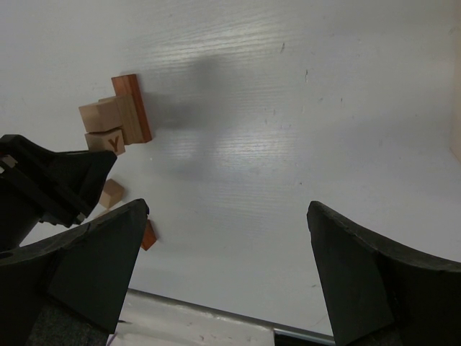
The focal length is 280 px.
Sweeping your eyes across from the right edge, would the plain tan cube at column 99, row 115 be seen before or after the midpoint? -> after
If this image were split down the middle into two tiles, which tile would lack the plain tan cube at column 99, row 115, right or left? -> right
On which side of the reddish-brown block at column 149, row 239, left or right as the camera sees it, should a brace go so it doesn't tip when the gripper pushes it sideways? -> left
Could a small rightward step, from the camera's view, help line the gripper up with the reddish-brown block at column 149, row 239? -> no
